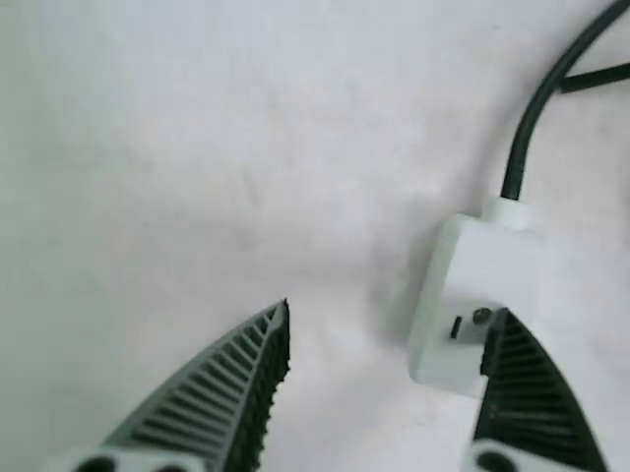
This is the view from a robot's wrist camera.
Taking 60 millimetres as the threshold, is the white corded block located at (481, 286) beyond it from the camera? Yep
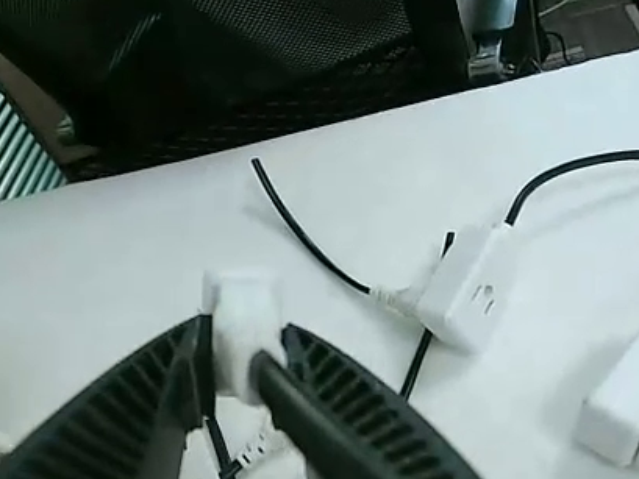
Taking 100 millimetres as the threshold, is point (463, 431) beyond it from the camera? Yep
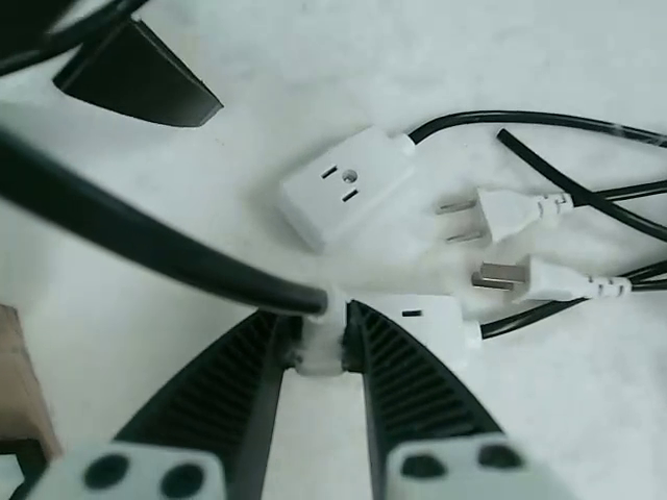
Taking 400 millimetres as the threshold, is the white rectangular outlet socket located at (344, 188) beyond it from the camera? Nope
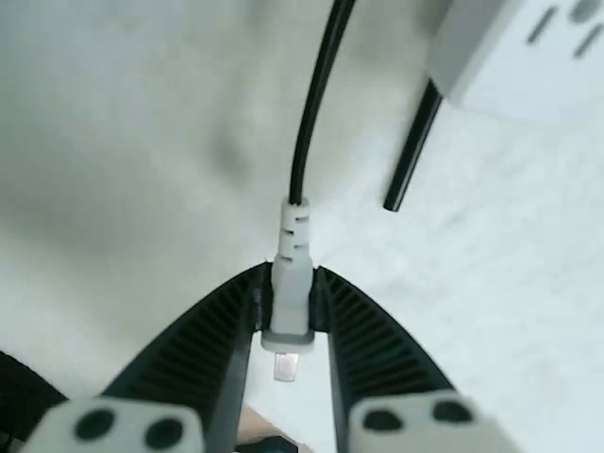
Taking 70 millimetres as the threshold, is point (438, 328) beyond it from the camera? Yep
